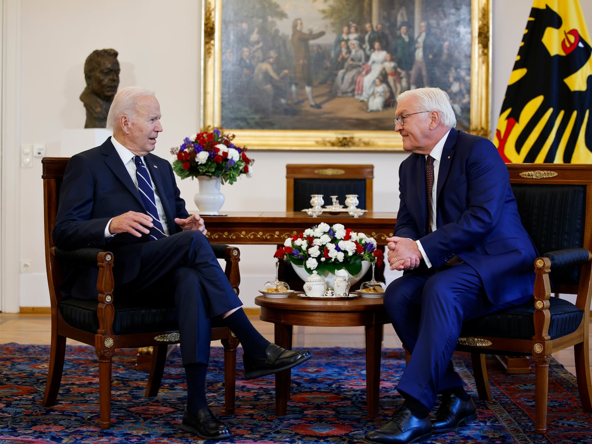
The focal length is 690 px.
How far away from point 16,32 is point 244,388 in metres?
3.88

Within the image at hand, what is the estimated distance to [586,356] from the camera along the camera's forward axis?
2884 mm

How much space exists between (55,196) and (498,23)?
404 cm

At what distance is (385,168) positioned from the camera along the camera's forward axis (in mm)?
5707

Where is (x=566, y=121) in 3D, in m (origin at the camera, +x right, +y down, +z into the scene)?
(1.93, -0.72, 4.97)

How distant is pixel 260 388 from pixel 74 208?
1231 millimetres

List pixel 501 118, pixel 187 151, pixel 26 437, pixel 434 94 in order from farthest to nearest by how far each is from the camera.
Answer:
pixel 501 118
pixel 187 151
pixel 434 94
pixel 26 437

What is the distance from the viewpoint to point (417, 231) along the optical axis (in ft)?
9.85

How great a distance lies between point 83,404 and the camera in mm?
2959

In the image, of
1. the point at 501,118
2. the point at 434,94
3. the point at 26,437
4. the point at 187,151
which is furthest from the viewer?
the point at 501,118

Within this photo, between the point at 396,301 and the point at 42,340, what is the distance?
281 cm

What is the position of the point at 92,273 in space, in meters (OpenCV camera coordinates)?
(-0.83, 0.21, 2.81)

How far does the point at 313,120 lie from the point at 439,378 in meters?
3.50

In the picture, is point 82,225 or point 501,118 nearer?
point 82,225

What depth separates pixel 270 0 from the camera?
5.62 m

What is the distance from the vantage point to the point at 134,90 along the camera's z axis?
3022 mm

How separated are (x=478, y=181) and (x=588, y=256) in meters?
0.57

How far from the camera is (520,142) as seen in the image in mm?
5031

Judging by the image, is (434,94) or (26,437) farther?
(434,94)

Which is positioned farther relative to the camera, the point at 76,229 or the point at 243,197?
the point at 243,197

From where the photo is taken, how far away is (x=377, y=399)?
2773 millimetres

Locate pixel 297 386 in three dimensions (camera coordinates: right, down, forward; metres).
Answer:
(0.01, 0.80, 3.36)

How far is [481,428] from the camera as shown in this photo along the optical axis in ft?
8.72
